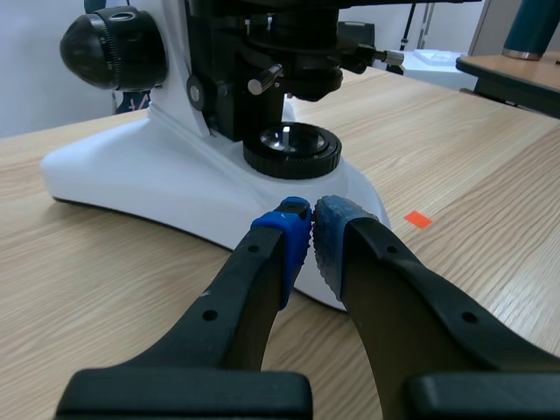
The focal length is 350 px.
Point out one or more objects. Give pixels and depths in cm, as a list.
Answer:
- round light lens [290,141]: 22.2 cm

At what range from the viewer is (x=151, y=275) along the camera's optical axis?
24.0cm

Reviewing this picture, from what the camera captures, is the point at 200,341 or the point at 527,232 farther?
the point at 527,232

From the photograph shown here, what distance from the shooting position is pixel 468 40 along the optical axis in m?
2.524

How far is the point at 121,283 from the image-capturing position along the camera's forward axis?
23.2 centimetres

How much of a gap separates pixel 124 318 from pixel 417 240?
22.7 centimetres

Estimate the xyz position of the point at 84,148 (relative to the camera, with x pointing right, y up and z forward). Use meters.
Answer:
(-0.159, 0.055, 0.274)

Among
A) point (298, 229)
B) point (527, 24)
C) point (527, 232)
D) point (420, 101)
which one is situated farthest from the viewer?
point (527, 24)

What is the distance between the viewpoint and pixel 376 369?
0.306ft

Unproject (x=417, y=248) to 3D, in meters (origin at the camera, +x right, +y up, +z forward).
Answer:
(0.109, -0.026, 0.277)

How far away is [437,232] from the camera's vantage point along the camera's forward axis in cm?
29.6

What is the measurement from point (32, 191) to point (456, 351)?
0.368 m

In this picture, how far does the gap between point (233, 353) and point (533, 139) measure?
1.839 ft

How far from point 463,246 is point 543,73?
2.431ft

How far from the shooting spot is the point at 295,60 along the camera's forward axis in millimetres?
174

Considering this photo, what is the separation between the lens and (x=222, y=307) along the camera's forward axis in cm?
7.1

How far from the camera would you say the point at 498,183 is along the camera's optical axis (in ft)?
1.211

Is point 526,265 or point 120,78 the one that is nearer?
point 120,78
